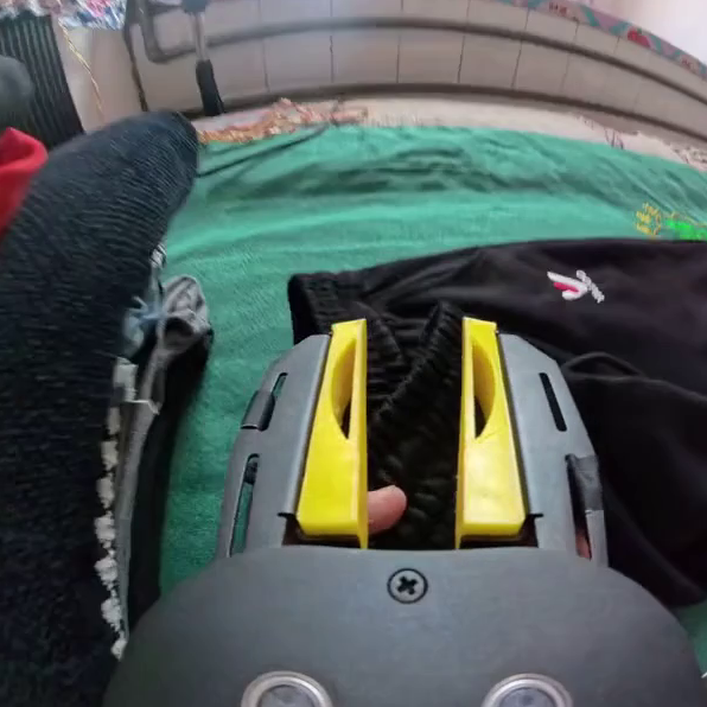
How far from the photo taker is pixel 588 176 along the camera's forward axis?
1.530 ft

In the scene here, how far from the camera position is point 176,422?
0.277 m

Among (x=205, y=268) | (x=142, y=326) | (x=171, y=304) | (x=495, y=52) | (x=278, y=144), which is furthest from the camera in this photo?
(x=495, y=52)

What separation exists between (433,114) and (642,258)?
566 mm

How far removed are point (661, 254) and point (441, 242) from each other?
13.40 inches

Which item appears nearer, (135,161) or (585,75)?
(135,161)

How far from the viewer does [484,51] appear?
0.941 m

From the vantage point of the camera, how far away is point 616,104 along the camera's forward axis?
3.406 feet

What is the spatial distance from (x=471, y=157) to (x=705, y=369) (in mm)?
484

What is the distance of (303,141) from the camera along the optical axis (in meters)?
0.541

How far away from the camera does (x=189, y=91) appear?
1.033 meters

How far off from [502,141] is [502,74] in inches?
38.81

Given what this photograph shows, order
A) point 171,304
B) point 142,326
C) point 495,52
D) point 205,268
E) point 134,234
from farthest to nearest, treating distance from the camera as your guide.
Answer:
point 495,52 > point 205,268 > point 171,304 > point 142,326 > point 134,234

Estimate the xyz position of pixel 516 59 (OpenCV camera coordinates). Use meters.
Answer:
(0.631, -1.246, 0.952)

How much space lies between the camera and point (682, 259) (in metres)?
0.331

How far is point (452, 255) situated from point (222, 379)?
0.855 ft

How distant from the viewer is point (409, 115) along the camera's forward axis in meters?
0.626

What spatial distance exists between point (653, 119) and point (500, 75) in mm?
1038

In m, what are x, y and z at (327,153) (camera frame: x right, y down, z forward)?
(-0.054, -0.333, 0.507)

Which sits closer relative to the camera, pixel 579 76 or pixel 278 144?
pixel 278 144

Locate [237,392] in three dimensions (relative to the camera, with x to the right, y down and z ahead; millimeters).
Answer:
(-105, 35, 298)

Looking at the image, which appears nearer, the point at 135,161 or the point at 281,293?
the point at 135,161

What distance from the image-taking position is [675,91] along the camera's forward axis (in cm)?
87.0
